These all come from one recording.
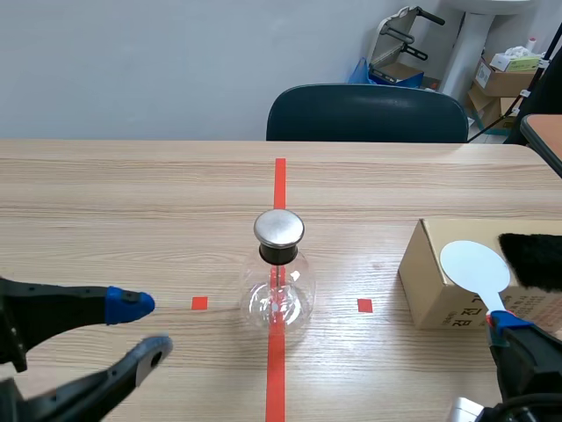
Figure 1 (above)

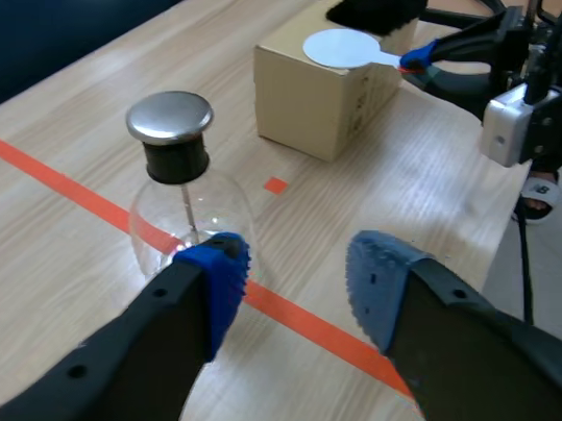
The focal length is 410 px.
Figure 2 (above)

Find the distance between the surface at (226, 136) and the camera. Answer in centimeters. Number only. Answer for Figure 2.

46.7

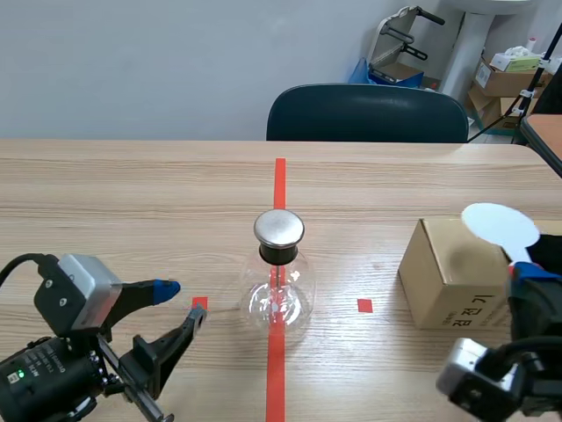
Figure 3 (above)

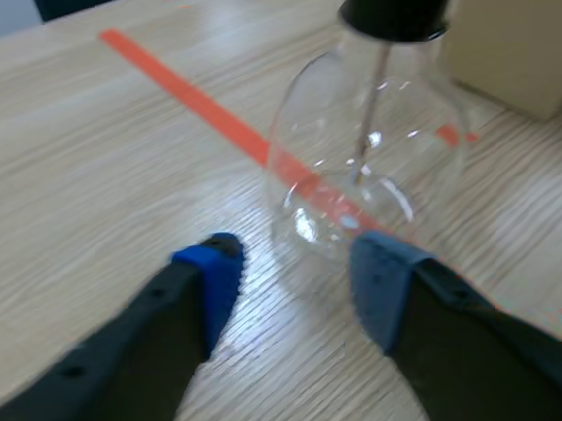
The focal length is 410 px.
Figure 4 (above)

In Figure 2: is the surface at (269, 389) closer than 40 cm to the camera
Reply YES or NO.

YES.

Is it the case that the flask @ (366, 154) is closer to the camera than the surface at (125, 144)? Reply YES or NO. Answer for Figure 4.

YES.

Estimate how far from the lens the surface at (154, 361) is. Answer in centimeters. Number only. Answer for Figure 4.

8.4

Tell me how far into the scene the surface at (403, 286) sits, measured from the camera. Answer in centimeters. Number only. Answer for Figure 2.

11.0

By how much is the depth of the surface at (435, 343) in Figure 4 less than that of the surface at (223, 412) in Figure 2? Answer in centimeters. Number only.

16.9

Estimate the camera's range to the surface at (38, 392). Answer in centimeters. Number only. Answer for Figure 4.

6.2

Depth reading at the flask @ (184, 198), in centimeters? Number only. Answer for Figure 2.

25.7

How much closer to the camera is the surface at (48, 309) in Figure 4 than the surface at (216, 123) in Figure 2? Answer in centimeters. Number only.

28.5

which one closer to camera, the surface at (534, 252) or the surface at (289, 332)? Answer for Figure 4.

surface at (289, 332)

